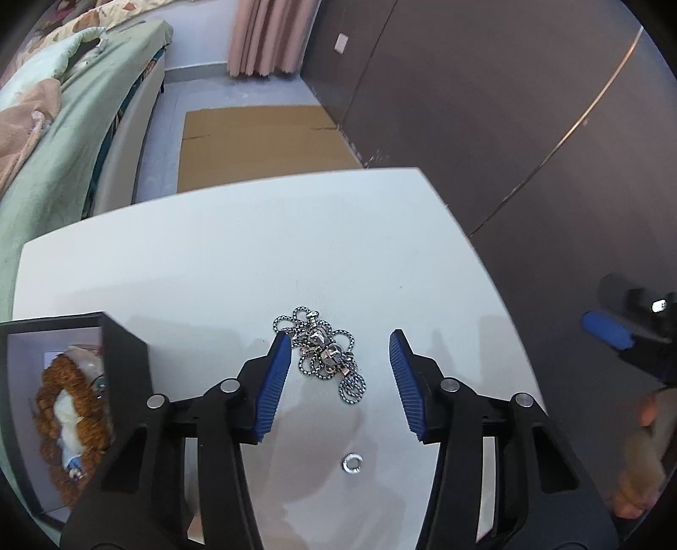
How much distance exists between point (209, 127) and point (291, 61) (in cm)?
72.1

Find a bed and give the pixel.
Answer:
(55, 140)

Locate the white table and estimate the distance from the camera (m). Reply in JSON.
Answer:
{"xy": [253, 253], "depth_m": 0.178}

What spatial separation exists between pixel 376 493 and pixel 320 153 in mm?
1034

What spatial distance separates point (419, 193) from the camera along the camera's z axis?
0.856 ft

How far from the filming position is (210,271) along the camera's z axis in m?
0.16

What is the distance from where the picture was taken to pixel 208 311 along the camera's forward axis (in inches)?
5.88

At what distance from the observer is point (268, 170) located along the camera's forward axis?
834 millimetres

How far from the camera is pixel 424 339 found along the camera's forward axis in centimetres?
18.3

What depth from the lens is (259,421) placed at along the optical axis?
0.214 ft

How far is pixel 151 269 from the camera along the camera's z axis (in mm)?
147

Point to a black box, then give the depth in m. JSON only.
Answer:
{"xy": [123, 360], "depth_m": 0.083}

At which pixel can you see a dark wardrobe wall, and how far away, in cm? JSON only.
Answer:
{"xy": [486, 105], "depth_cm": 46.4}

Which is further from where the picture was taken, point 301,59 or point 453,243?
point 301,59

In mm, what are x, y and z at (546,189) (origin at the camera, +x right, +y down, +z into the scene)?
(442, -174, 400)

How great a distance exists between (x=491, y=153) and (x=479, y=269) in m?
0.45

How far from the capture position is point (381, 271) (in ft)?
0.66

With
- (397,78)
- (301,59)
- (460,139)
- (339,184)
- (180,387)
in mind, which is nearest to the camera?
(180,387)

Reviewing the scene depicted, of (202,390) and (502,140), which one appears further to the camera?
(502,140)

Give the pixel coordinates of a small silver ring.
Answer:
(352,463)

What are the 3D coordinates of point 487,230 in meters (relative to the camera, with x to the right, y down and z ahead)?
(0.374, -0.102, 0.572)

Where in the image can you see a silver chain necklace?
(326, 355)

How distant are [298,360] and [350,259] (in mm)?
85
